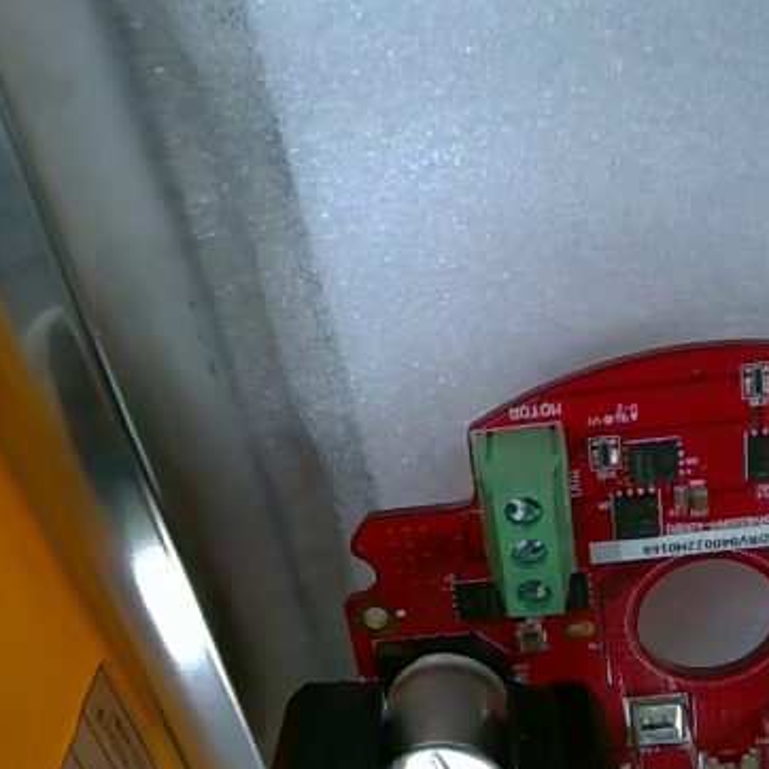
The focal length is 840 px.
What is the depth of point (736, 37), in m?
0.095
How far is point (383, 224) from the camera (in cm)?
10.4
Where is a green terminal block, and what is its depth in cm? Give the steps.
Pixel: (523, 489)
Edges: (516, 428), (535, 614)
Apparent size = √((535 - 516)² + (614 - 428)²) = 187 px
Actual size ≈ 2.4 cm
Depth = focal length · actual size / apparent size = 840 · 2.4 / 187 = 10.8 cm
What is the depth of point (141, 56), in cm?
9.5
